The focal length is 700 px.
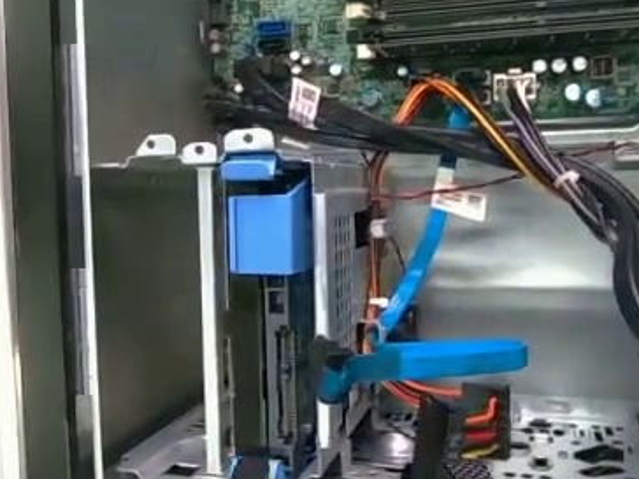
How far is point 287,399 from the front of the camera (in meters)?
0.239

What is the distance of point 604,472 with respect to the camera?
292 millimetres

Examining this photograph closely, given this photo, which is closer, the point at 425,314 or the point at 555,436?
the point at 555,436

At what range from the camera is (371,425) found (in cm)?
31.7

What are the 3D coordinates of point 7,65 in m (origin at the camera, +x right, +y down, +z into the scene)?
(-0.106, -0.059, 0.233)

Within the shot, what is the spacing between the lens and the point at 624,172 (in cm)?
34.1

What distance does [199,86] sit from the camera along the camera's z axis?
35.7cm

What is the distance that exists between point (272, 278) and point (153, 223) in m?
0.109

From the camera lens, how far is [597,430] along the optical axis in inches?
13.38

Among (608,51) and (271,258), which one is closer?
(271,258)

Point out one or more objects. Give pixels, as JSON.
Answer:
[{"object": "blue cable", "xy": [430, 358]}]

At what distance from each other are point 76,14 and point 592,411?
0.304 metres

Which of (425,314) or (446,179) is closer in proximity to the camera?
(446,179)

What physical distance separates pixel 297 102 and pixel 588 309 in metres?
0.182

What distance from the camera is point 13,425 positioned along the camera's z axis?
0.462 meters

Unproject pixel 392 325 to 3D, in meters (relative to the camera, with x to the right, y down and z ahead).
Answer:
(0.031, 0.037, 0.303)

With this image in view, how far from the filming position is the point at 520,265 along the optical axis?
0.362m

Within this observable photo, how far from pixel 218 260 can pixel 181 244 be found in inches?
4.65
